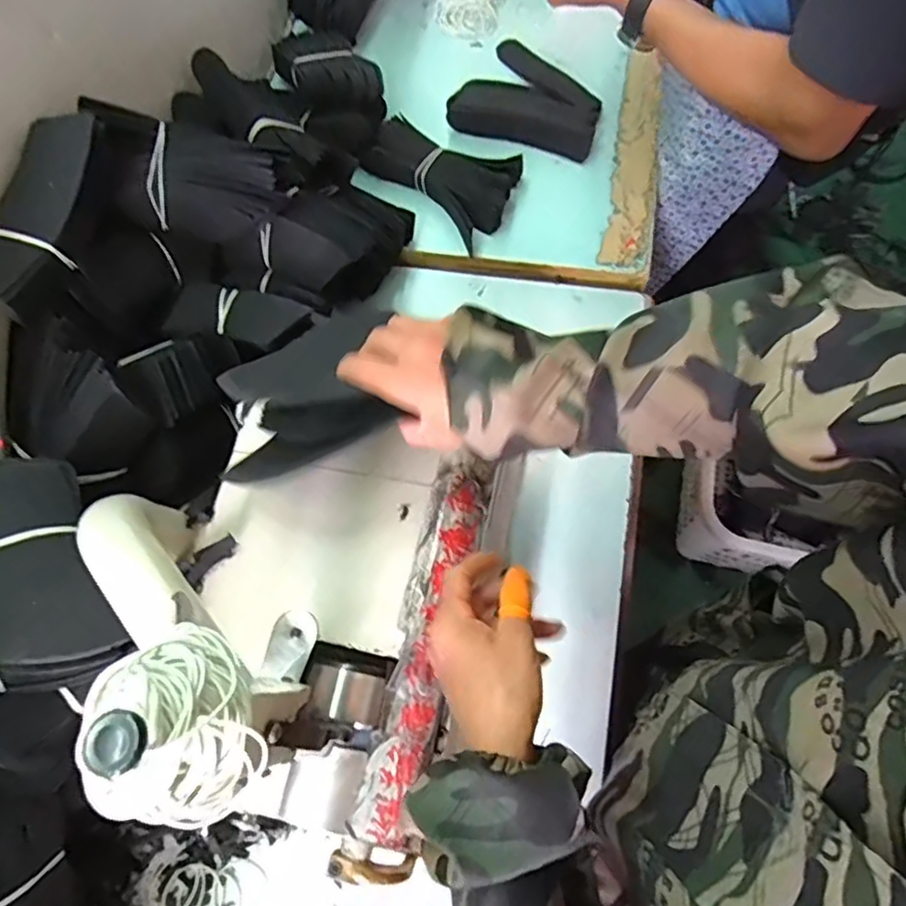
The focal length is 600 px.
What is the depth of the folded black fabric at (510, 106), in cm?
77.5
